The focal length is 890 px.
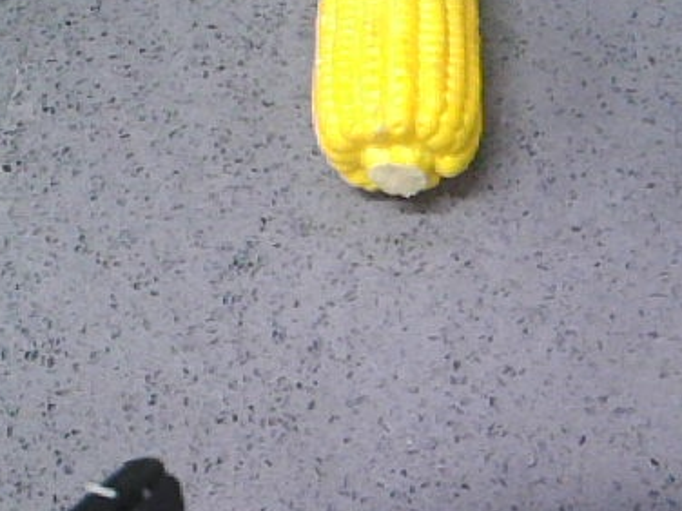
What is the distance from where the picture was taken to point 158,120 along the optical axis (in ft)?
1.00

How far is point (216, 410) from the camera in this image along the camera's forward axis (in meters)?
0.26

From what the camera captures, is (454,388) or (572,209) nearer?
(454,388)

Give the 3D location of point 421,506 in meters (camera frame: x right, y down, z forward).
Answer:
(0.022, 0.068, 0.239)

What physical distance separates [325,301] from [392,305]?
20mm

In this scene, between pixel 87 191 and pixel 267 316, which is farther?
pixel 87 191

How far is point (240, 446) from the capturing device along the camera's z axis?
24.9 centimetres

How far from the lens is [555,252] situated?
274 mm

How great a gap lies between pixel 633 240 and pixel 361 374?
96 mm

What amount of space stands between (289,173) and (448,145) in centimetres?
6.0

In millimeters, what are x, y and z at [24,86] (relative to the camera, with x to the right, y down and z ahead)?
(-104, -56, 312)

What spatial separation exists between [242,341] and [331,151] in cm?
6.2

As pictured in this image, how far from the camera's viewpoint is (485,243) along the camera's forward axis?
10.87 inches

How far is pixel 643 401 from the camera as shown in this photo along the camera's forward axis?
249 millimetres

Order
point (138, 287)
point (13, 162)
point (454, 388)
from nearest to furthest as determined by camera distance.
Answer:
1. point (454, 388)
2. point (138, 287)
3. point (13, 162)

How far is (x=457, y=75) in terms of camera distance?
0.26 meters

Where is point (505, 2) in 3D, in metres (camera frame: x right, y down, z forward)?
(0.060, -0.092, 0.324)

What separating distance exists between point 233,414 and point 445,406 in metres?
0.06

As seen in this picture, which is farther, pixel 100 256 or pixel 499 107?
pixel 499 107

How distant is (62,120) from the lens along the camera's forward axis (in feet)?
1.00

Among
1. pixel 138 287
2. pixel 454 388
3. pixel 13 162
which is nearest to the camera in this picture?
pixel 454 388

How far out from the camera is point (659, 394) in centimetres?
25.0

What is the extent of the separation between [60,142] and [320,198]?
0.09 meters
